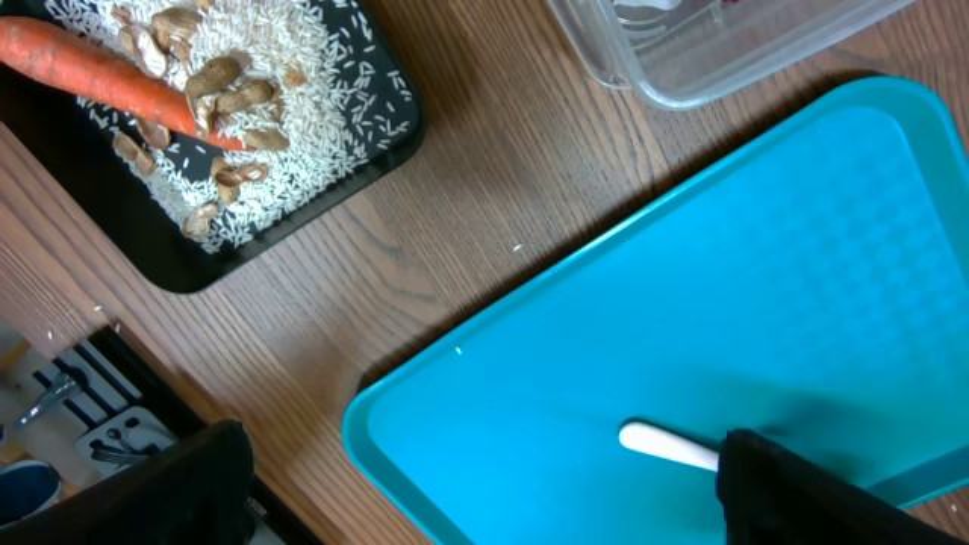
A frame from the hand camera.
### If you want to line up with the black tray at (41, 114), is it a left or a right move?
left

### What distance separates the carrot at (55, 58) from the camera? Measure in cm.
around 24.6 cm

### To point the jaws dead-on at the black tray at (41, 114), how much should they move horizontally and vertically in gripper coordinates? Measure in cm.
24.9 cm to the left, 3.3 cm up

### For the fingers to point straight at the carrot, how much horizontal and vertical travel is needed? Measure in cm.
21.8 cm to the left, 6.2 cm up

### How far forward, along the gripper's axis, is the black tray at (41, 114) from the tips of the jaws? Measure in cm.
around 21.3 cm

